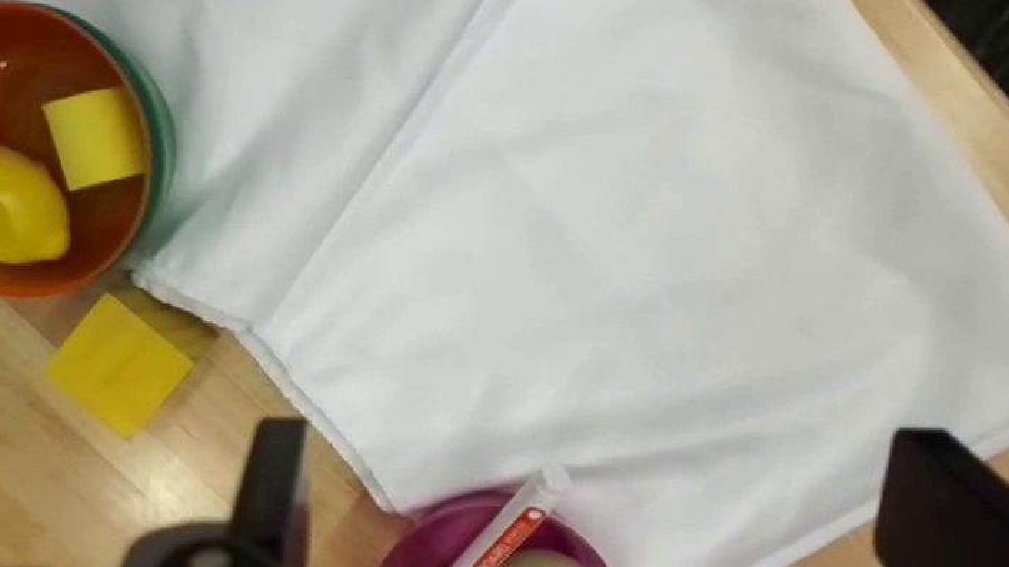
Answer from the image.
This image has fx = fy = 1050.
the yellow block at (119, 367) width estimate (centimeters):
5.1
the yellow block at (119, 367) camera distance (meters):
0.468
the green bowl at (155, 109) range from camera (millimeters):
439
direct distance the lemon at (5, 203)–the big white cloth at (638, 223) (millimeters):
277
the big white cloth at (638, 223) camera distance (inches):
18.9
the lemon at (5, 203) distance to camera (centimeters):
44.0
